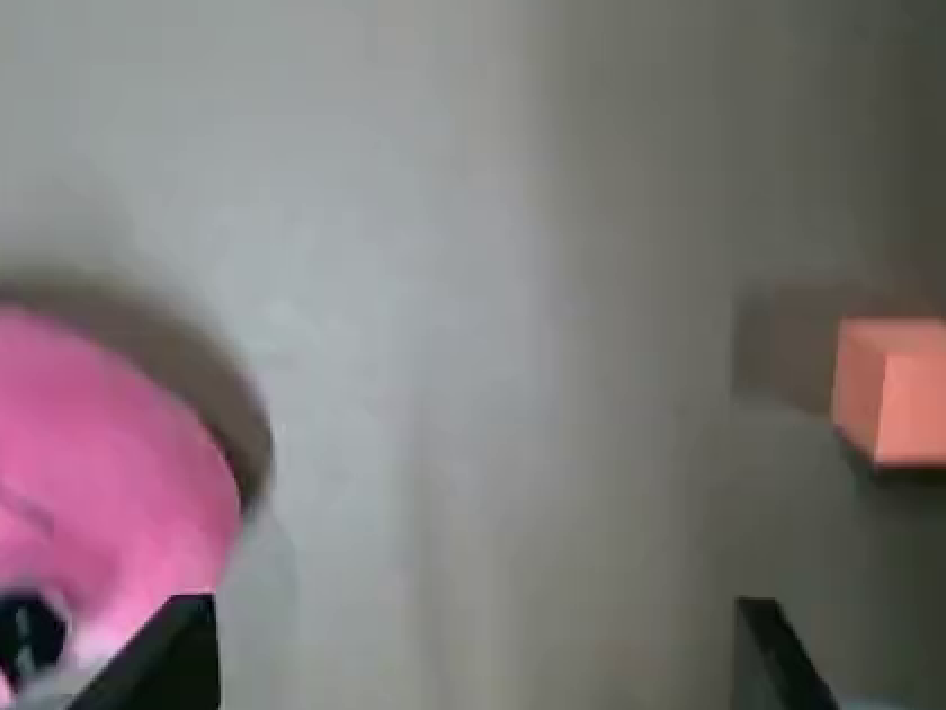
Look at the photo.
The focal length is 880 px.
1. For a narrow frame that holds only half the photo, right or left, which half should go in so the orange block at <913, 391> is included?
right
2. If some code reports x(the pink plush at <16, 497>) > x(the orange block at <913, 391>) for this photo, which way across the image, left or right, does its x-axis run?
left
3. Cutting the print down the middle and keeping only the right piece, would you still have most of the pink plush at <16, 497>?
no
